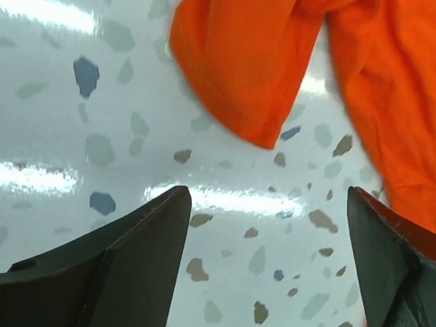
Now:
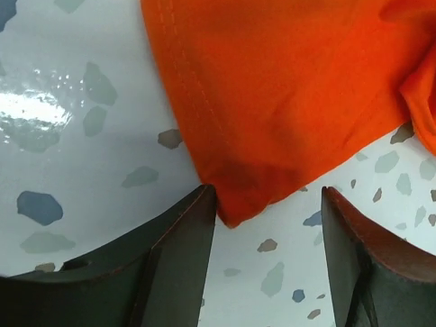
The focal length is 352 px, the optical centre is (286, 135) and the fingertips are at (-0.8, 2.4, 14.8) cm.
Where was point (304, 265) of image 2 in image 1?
[280, 248]
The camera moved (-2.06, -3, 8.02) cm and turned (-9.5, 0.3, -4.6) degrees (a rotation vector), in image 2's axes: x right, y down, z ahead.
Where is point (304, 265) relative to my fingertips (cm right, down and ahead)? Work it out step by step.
Match in image 1: (280, 248)
Lens distortion: small
With the camera's turn undone = (280, 248) rotated by (9.5, -0.3, 4.6) degrees = (272, 186)
Parallax in y = 186 - 265 = -79 px
Pixels from centre = 186 - 135 = 51 px
Depth = (focal length × move down - pixels from centre × move ahead) / parallax = (352 × (-3) - 51 × 8.02) / (-79) = (-1056 - 409.02) / (-79) = -1465.02 / (-79) = 18.5 cm
Right of the camera = (x - centre x) × depth / focal length = (304 - 286) × 18.5 / 352 = 0.9 cm
Down from the camera = (y - centre y) × depth / focal length = (265 - 135) × 18.5 / 352 = 6.8 cm
From the fingertips = (right, down, depth) - fingertips = (0.9, 6.8, 18.5) - (-0.8, 2.4, 14.8) = (1.7, 4.4, 3.7) cm
Is that point where the fingertips would close? no
